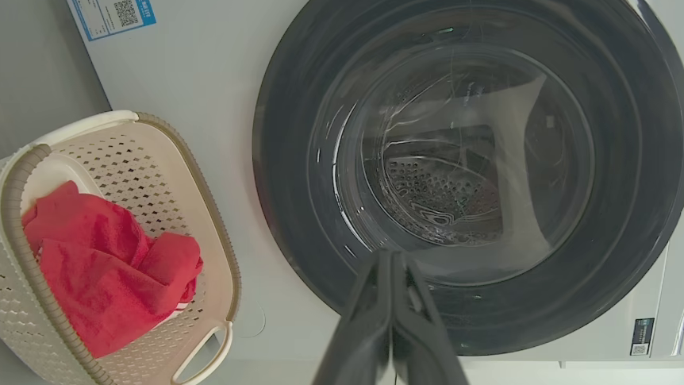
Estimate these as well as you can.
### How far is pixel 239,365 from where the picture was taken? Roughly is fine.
Close to 75 centimetres.

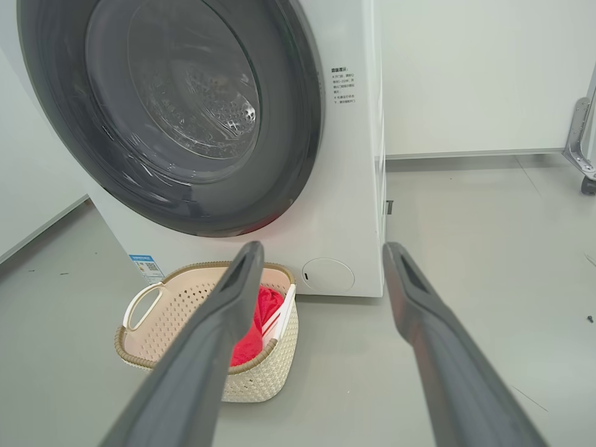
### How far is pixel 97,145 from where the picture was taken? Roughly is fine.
Close to 51 centimetres.

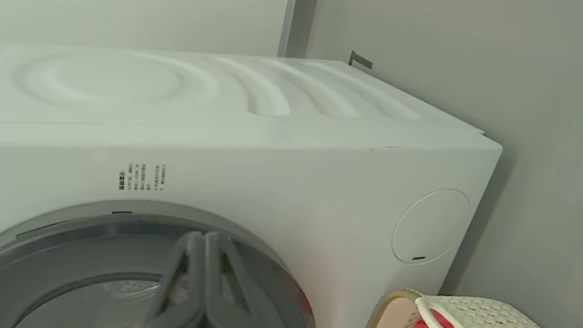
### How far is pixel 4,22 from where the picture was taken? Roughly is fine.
Close to 77 centimetres.

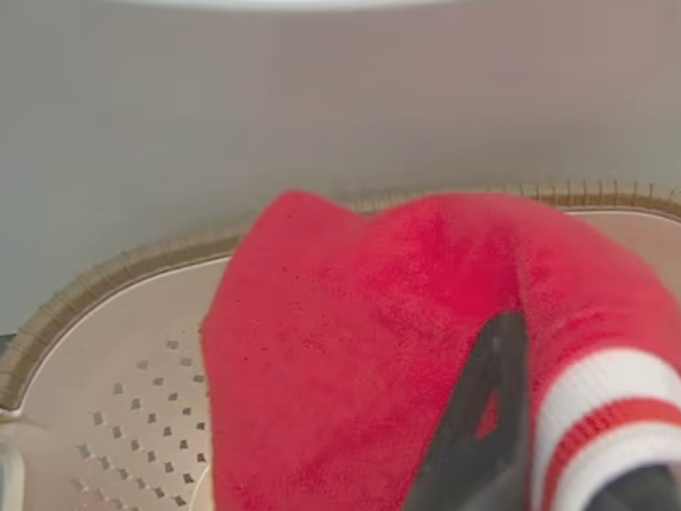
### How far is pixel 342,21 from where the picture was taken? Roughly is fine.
Close to 24 centimetres.

